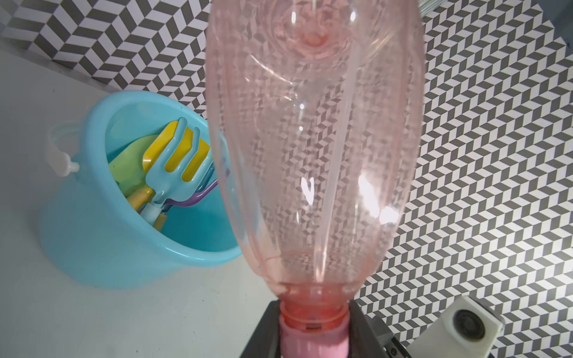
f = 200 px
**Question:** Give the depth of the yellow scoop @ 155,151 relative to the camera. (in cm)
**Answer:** 28.9 cm from the camera.

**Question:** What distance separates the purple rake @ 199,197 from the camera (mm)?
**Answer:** I'd estimate 315 mm.

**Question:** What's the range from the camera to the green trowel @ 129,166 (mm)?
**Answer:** Maybe 289 mm.

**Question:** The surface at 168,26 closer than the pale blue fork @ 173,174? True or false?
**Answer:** False.

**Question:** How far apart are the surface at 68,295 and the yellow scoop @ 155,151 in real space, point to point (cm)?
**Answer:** About 19.3 cm, straight-line.

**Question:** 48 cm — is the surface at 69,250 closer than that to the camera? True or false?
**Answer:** True.

